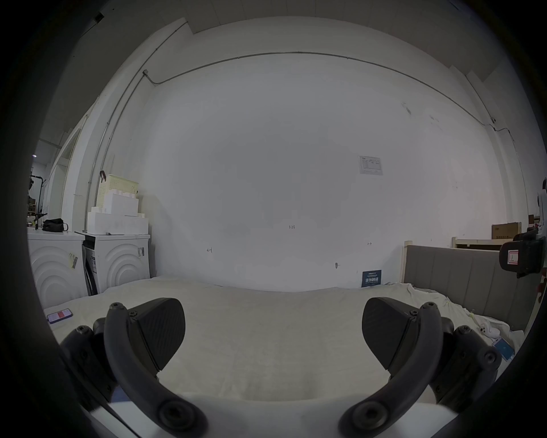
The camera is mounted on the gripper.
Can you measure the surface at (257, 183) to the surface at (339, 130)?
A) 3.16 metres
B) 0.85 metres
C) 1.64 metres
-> B)
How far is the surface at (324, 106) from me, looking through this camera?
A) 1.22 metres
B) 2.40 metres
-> A)
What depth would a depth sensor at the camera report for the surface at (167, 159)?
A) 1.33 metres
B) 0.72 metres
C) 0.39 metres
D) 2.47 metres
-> A)
